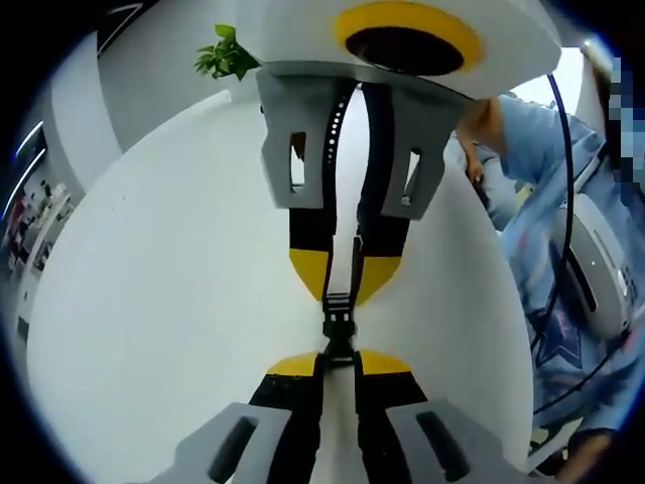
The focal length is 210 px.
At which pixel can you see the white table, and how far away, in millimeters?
[162, 323], 130 millimeters

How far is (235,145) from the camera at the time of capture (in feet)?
1.02

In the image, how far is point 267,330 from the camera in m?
0.13

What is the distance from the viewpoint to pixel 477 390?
0.326ft

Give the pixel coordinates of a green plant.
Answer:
(228, 56)

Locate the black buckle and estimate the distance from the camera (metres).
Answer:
(338, 329), 0.122 metres

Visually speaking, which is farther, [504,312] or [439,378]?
[504,312]

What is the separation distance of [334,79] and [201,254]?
0.594ft

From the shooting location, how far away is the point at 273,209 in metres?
0.20

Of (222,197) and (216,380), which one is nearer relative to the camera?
(216,380)

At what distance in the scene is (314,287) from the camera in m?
0.12

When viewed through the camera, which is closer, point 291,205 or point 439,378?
point 291,205

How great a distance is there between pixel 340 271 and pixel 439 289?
8.0 cm

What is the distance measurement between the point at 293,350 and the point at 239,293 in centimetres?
6.1

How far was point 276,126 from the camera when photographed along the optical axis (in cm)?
6.3

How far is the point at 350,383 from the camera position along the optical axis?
0.11m

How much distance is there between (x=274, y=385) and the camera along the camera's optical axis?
0.07 metres

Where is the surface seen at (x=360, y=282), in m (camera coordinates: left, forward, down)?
(-0.015, 0.110, 0.015)

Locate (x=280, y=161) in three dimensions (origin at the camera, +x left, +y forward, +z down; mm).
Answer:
(19, 73, -34)

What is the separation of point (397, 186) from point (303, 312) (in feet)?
0.34
